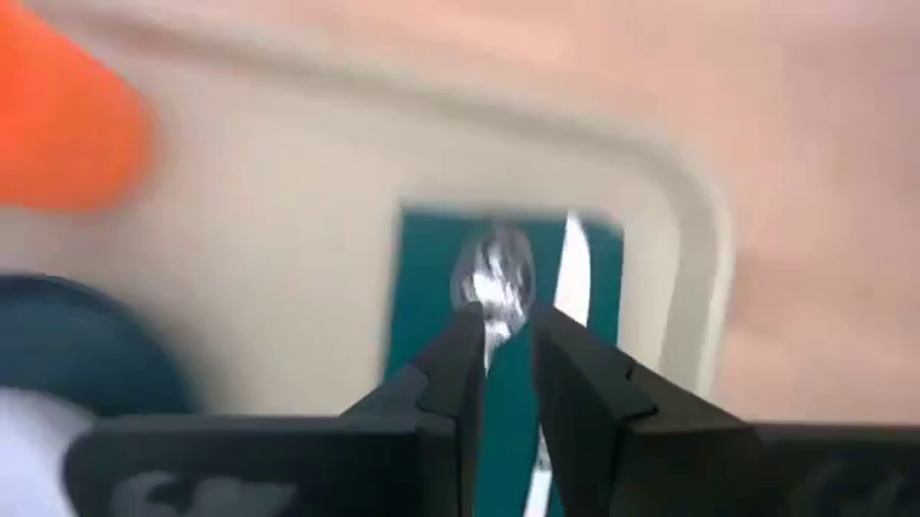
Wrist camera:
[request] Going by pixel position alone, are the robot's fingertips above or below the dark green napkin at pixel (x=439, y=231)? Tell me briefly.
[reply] In the 2D image, the robot's fingertips are below the dark green napkin at pixel (x=439, y=231).
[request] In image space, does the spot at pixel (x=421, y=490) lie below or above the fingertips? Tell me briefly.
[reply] In the image, the spot at pixel (x=421, y=490) is below the fingertips.
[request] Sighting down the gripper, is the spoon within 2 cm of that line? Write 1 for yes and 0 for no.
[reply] 0
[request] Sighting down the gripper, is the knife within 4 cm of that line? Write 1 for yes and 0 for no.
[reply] 0
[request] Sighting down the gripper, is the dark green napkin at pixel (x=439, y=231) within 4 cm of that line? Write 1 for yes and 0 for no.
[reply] 1
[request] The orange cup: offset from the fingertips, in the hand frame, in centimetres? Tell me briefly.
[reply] To get to the orange cup: 17.8 cm left, 4.0 cm up and 11.0 cm forward.
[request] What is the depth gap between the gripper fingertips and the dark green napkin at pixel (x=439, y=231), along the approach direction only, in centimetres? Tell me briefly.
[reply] It's 13.9 cm.
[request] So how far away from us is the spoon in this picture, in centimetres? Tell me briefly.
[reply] 24.2 cm.
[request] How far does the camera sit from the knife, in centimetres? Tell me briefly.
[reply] The knife sits about 24.4 cm away.
